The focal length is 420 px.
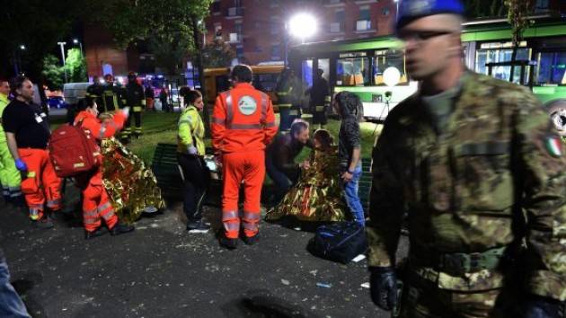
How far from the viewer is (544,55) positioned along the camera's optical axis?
11992mm

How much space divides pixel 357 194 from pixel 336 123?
11.1m

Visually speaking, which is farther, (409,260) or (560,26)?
(560,26)

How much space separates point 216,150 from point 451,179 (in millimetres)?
3840

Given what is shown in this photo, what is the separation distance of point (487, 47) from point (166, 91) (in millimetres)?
19433

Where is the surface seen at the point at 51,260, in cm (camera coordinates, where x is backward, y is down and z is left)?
(-496, 119, 271)

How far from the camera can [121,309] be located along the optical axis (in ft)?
12.6

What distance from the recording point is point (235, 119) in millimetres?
4898

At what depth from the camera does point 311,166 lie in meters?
5.61

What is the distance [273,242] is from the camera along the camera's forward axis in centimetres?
530

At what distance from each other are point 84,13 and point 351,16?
2963cm

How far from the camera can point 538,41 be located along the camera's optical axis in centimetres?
1202

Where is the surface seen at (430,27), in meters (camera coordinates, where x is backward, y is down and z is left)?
(-1.74, -0.54, -0.61)

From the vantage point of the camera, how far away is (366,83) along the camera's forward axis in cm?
1612

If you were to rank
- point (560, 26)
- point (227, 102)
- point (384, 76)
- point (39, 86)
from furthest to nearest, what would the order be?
point (39, 86) → point (384, 76) → point (560, 26) → point (227, 102)

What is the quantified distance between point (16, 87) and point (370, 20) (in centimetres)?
4138

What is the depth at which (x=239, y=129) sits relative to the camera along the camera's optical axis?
16.0 feet

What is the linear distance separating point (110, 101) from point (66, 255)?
8379 millimetres

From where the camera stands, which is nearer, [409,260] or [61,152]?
[409,260]

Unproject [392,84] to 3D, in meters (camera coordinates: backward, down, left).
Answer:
(-15.37, -2.69, -3.96)

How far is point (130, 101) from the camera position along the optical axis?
13.6m

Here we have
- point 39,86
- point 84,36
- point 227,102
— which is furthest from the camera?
point 84,36

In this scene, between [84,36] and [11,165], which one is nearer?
[11,165]
